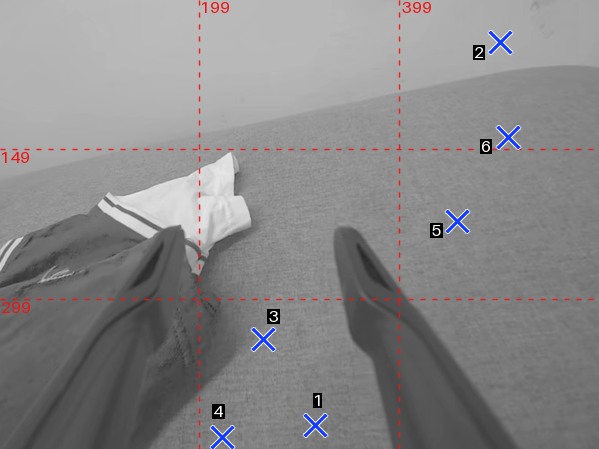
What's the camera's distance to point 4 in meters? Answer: 0.184m
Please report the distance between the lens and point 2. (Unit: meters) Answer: 0.546m
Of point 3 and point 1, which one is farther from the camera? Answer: point 3
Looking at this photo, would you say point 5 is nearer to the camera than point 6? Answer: yes
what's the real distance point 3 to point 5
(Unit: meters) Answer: 0.148m
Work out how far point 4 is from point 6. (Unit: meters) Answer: 0.306m
